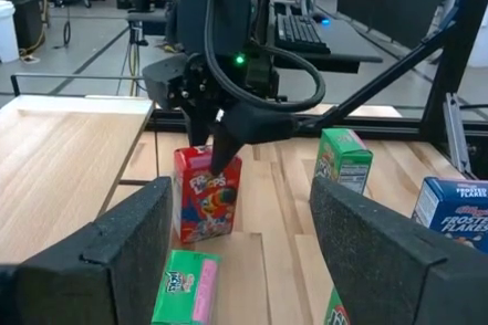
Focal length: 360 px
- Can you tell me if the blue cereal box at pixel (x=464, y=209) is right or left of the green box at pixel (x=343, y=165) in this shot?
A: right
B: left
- A
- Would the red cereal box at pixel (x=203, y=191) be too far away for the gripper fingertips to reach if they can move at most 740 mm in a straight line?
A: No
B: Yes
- A
